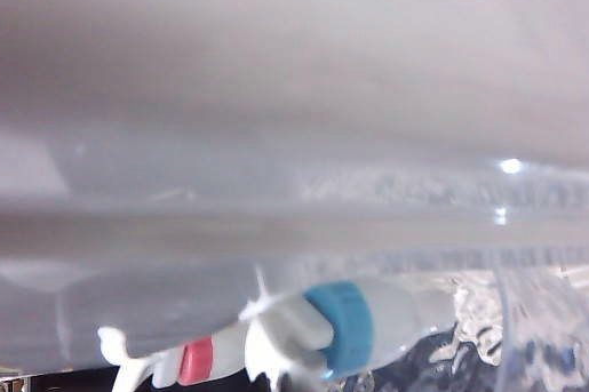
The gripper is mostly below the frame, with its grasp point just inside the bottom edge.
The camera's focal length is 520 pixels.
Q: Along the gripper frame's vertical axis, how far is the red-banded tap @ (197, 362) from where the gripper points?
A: It's 8.9 cm down in the gripper's frame.
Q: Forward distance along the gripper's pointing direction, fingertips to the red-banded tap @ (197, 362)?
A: Approx. 7.4 cm.
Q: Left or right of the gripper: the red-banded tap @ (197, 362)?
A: Confirmed: left.
